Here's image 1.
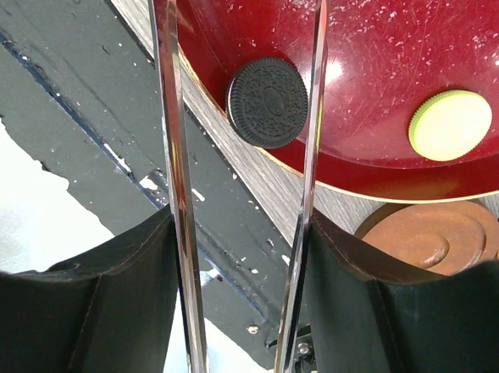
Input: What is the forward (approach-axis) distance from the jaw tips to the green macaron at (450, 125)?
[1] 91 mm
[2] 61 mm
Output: [2]
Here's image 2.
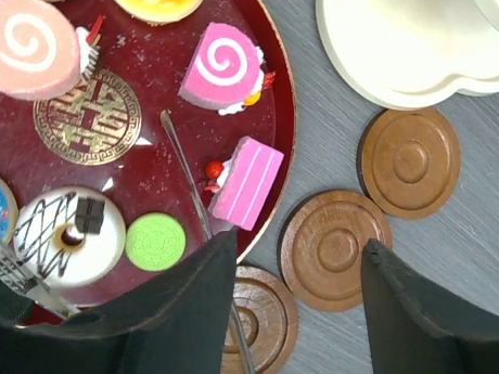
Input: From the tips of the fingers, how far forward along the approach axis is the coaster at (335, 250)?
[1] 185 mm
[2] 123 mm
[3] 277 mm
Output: [2]
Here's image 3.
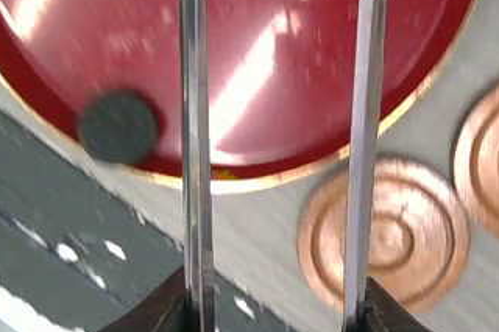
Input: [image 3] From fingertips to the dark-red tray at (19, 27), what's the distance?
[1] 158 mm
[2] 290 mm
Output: [2]
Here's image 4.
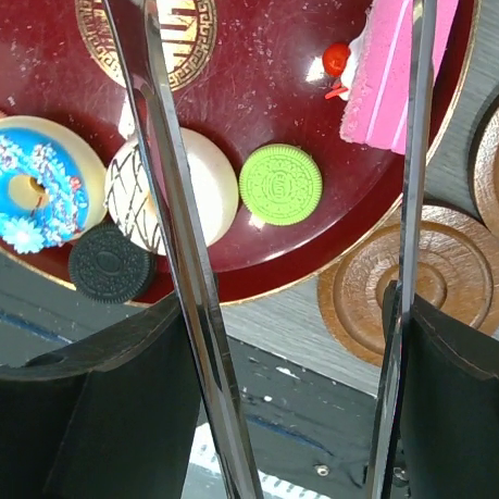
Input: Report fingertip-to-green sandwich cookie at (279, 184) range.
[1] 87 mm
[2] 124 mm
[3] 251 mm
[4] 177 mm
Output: [1]
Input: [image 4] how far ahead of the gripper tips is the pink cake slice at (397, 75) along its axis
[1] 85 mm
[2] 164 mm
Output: [1]
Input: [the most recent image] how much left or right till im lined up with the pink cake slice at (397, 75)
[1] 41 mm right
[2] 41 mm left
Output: [1]
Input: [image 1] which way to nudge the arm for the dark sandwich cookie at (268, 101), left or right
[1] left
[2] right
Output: [2]
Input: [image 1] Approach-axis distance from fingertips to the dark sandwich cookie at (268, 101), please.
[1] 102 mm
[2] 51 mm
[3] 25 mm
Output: [2]
